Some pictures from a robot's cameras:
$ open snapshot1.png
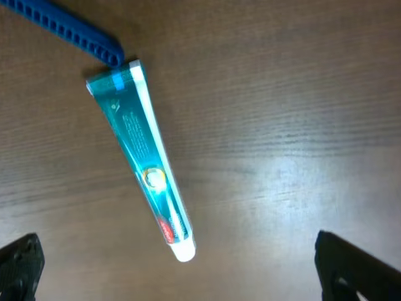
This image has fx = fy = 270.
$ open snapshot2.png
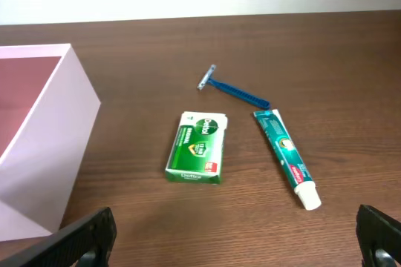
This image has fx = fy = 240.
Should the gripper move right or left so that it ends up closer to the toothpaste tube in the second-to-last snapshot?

Left

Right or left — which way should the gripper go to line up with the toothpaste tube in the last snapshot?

Right

